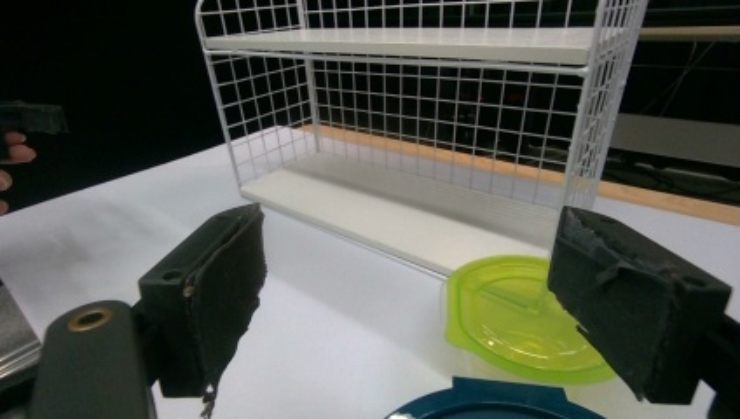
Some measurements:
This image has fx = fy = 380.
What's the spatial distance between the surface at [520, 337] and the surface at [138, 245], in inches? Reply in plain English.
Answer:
Roughly 16.0 inches in a straight line.
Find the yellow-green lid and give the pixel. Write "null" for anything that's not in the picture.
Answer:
[513, 318]
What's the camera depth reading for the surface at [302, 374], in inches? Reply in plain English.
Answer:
Roughly 10.5 inches.
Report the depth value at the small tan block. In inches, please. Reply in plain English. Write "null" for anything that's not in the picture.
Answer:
null
